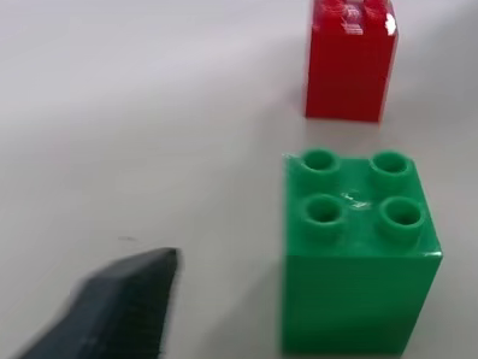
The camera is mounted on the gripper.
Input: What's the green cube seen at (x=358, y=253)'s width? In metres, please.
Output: 0.032 metres.
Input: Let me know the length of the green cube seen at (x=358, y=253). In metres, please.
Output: 0.049 metres.
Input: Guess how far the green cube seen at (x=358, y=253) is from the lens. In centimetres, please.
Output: 9.8 centimetres.
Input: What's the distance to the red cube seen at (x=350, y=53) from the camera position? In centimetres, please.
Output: 18.3 centimetres.
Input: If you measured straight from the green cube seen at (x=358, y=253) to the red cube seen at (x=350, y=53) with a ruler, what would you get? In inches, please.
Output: 4.4 inches.
